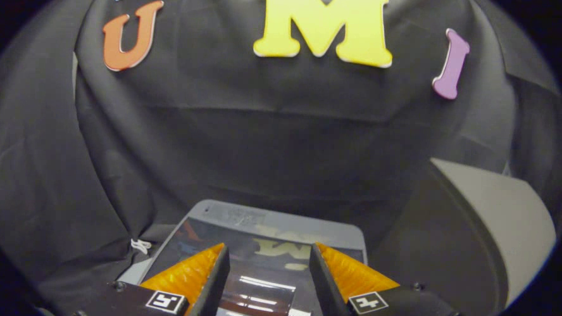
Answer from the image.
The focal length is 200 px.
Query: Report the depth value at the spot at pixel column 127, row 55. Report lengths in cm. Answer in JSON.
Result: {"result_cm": 47.7}
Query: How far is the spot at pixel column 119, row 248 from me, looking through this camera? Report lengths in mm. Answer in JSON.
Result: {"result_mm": 762}
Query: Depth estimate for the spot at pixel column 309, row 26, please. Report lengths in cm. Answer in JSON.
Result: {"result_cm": 41.2}
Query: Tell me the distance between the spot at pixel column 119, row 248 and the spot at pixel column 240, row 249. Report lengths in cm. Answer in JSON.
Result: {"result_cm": 102.9}
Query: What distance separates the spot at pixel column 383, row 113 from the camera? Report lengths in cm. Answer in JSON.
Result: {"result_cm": 51.2}
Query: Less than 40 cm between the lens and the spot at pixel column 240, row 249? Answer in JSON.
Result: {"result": true}
